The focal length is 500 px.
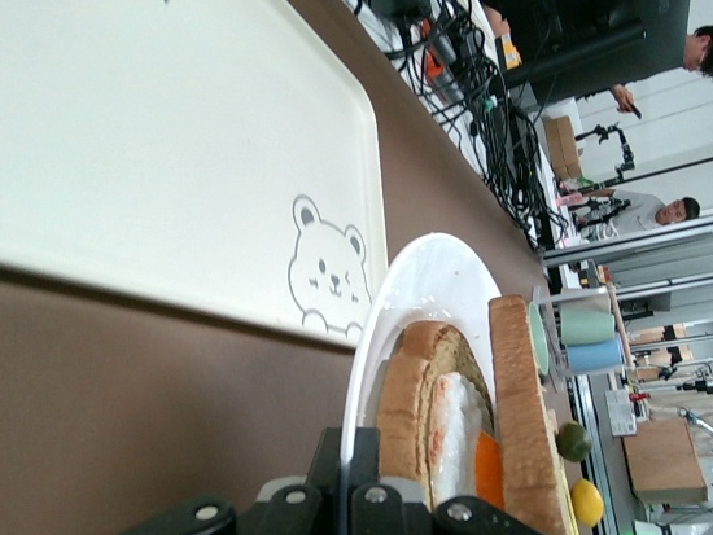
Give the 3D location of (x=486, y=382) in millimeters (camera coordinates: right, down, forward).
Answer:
(64, 57, 245)

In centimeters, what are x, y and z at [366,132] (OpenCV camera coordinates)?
(1.0, -13.4, 49.8)

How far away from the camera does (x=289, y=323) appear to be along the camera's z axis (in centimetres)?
32.7

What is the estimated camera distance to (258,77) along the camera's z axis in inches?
14.05

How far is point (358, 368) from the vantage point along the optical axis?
0.148 metres

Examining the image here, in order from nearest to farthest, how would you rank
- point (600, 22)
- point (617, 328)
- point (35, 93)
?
1. point (35, 93)
2. point (600, 22)
3. point (617, 328)

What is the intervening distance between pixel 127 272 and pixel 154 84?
10.7cm

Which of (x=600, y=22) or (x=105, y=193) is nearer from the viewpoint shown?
(x=105, y=193)

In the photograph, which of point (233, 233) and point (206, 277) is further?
point (233, 233)

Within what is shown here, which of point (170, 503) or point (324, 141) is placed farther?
point (324, 141)

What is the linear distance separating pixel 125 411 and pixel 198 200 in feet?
0.385

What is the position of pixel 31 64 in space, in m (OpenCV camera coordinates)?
(-0.136, -0.086, 0.216)

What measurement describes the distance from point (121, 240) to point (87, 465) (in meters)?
0.096

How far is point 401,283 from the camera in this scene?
0.662 feet

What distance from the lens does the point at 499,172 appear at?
3.448 feet

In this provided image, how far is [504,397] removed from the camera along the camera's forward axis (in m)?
0.200

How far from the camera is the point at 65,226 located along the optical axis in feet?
0.698

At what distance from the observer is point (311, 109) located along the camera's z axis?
415 mm

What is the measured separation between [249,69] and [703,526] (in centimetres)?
275.7

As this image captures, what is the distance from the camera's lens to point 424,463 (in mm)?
170

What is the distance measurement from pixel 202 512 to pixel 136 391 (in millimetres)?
134

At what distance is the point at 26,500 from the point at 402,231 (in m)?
0.415

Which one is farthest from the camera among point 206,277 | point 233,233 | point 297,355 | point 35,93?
point 297,355
